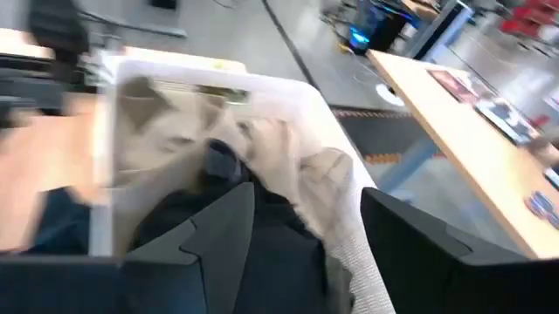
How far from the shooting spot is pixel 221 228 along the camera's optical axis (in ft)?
0.237

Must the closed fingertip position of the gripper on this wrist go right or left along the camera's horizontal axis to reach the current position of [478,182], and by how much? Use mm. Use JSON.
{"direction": "right", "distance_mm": 519}

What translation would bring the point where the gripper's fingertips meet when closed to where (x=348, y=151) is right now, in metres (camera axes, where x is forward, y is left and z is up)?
(0.267, -0.082, 0.026)

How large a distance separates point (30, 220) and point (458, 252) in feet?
1.655

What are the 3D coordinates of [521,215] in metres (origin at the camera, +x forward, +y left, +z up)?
(0.711, -0.616, -0.148)

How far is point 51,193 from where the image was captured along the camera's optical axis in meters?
0.404

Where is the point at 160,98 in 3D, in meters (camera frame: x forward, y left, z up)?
(0.347, 0.147, 0.072)

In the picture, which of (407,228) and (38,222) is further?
(38,222)

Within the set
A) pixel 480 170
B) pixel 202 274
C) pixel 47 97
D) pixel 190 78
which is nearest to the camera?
pixel 202 274

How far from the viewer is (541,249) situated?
64.4 centimetres

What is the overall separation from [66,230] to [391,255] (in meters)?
0.415

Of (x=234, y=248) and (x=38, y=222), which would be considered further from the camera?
(x=38, y=222)

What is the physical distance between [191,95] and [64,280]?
1.171ft

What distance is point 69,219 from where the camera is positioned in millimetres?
376

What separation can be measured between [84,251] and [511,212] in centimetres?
90.2

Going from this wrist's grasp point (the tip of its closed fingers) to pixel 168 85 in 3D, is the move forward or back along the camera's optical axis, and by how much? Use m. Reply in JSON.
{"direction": "forward", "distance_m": 0.249}

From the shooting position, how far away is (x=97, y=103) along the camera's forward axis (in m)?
0.547

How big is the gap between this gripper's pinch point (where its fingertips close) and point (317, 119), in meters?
0.343

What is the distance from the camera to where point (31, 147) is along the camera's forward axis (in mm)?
447

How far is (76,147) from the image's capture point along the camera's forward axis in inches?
18.70

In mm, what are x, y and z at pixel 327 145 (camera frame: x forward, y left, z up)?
(406, -68, 17)

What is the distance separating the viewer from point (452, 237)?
66 millimetres

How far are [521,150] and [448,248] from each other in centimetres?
120.4

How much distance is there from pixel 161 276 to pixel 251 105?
39.4 cm

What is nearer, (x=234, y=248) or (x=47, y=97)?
(x=234, y=248)

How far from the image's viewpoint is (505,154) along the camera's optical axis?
904 mm

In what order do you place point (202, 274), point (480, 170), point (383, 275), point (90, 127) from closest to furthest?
point (202, 274) → point (383, 275) → point (90, 127) → point (480, 170)
